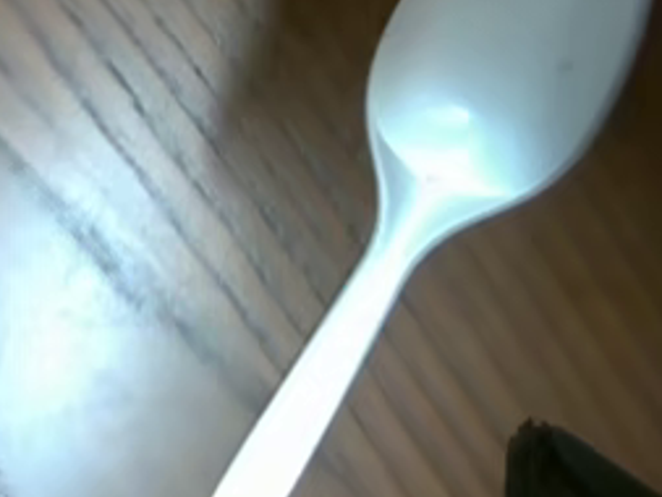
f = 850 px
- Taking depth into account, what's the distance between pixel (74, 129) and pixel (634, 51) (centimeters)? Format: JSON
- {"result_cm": 9.5}
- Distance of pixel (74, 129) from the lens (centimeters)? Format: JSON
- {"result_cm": 14.7}
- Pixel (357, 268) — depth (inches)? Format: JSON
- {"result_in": 6.1}
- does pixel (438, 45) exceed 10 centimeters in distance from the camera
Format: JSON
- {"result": true}
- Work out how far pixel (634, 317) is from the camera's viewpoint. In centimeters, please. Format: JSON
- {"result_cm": 15.8}
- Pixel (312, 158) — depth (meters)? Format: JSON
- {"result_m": 0.148}
